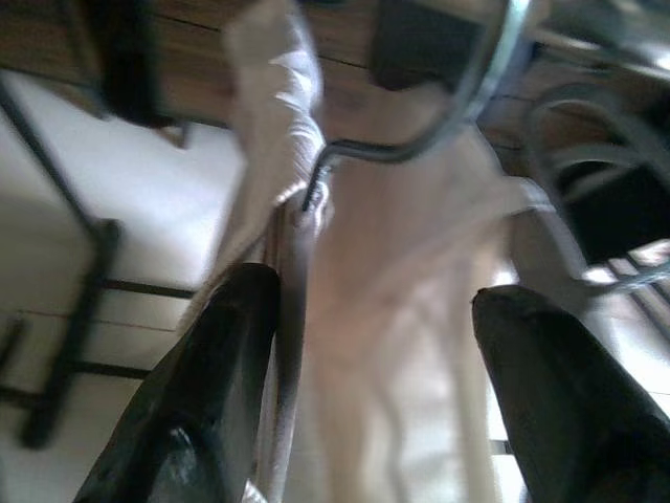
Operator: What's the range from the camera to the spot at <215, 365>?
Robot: 6.5 centimetres.
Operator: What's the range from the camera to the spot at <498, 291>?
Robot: 9.6 centimetres.
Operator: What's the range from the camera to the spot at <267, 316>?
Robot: 9.0 centimetres.
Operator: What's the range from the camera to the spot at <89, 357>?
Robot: 81.0 centimetres.
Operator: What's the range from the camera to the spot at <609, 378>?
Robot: 6.5 centimetres.
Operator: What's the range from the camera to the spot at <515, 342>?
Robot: 8.1 centimetres.
